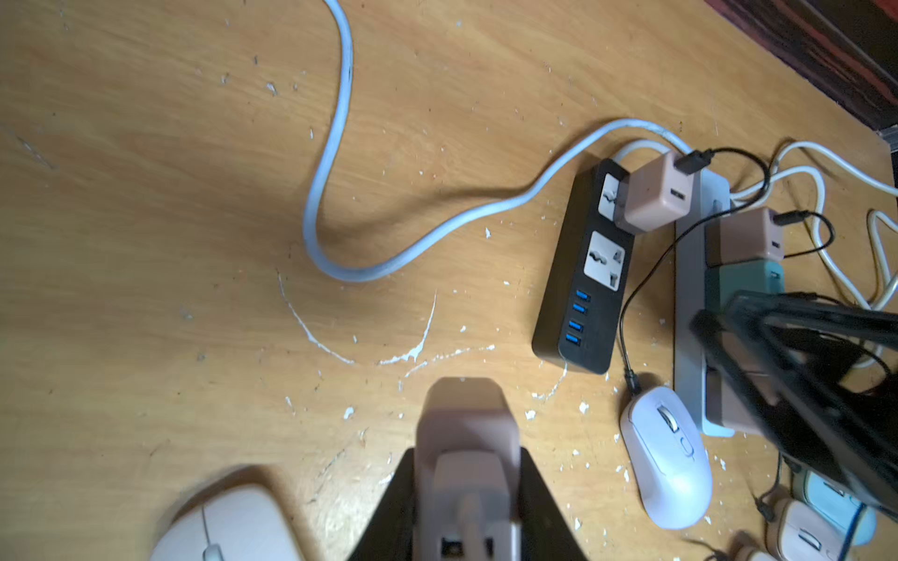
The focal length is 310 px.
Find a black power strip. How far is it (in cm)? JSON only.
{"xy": [575, 332], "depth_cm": 22.1}
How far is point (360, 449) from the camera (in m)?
0.192
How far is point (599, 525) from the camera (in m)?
0.246
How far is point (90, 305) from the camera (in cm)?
15.6
